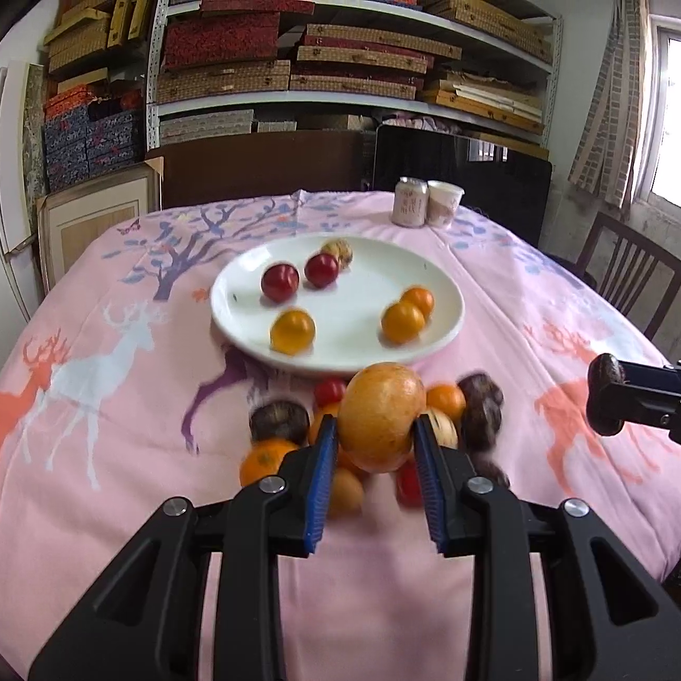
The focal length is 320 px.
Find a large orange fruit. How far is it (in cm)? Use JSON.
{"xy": [382, 416], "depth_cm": 11.3}
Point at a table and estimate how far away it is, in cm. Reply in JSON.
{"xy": [117, 497], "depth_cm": 14.3}
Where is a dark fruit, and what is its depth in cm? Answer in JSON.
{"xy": [605, 397], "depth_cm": 13.4}
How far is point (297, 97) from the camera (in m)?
0.968
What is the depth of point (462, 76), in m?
1.148
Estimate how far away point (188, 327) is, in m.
0.290
